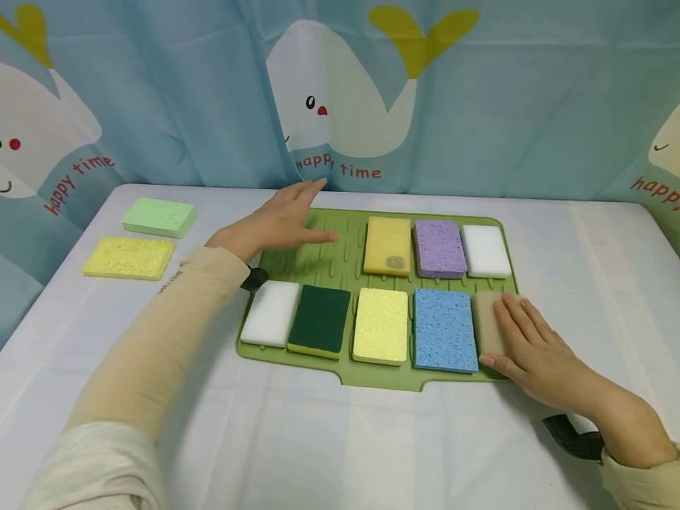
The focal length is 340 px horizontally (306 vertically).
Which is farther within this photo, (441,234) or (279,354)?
(441,234)

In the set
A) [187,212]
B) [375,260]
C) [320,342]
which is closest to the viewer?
[320,342]

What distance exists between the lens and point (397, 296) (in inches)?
18.54

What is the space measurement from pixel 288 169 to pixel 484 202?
376 mm

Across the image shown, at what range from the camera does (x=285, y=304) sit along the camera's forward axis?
46.5 cm

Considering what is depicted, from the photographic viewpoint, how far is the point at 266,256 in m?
0.55

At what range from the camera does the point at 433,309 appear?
466 millimetres

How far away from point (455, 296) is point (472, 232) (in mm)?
133

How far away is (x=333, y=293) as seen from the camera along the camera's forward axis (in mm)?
470

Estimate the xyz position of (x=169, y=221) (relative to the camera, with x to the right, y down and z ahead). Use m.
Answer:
(-0.292, -0.064, 0.570)

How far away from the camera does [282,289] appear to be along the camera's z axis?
18.79 inches

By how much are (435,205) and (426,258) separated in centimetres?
15.7

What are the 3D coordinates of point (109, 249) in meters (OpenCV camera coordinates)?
(-0.376, -0.011, 0.542)

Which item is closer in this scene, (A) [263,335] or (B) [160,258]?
(A) [263,335]

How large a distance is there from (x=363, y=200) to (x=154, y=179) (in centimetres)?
42.9

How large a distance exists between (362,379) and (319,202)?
33.7 centimetres

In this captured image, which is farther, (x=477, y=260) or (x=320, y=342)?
(x=477, y=260)

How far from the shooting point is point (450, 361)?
1.388ft

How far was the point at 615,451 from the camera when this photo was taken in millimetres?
310

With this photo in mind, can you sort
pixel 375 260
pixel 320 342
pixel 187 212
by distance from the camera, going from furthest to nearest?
pixel 187 212, pixel 375 260, pixel 320 342

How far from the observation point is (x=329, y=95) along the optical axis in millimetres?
501

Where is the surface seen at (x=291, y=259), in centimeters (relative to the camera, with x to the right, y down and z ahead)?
(-7.9, 0.9, 54.3)

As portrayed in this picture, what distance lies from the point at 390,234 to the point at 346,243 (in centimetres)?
7.5
